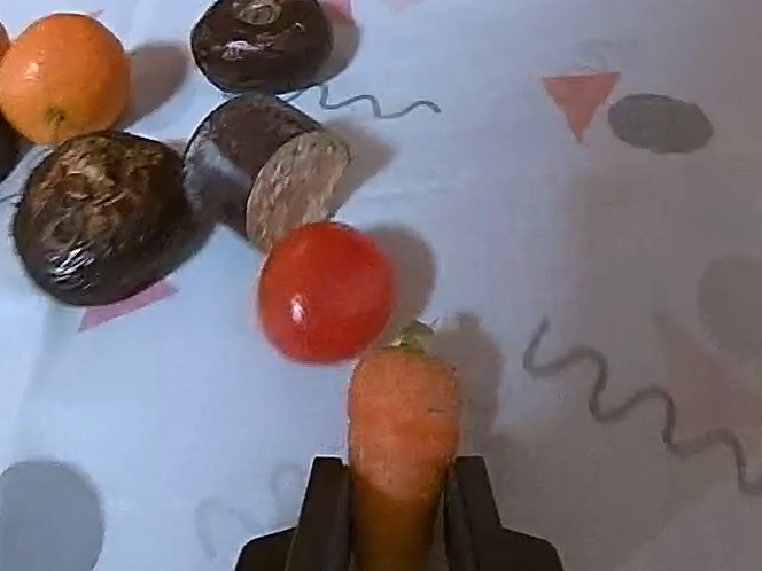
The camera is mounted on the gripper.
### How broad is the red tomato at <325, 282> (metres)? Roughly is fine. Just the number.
0.03

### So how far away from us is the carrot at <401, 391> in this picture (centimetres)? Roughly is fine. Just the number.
12

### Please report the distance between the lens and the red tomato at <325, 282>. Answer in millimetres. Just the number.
139

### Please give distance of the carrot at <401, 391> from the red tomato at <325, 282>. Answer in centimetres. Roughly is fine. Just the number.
3

